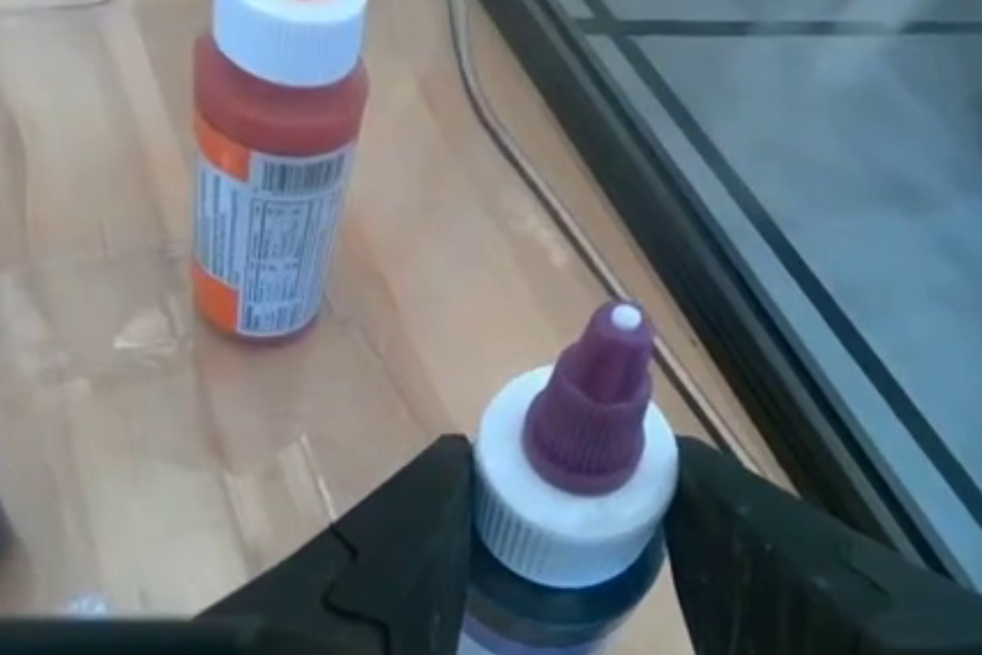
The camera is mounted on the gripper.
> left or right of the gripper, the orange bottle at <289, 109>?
Left
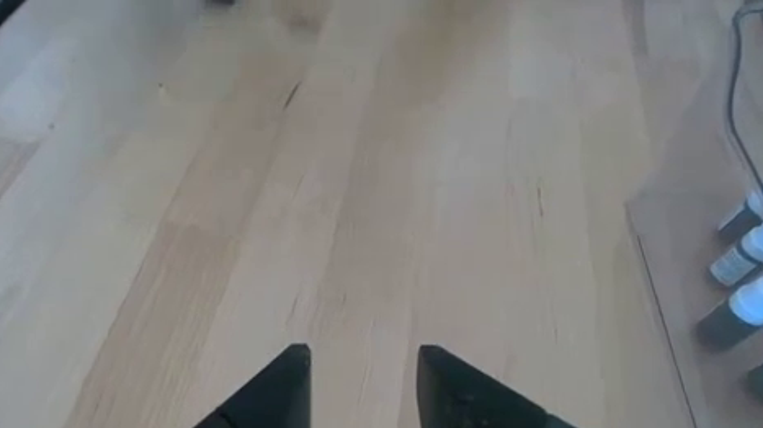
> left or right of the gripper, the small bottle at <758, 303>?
Right
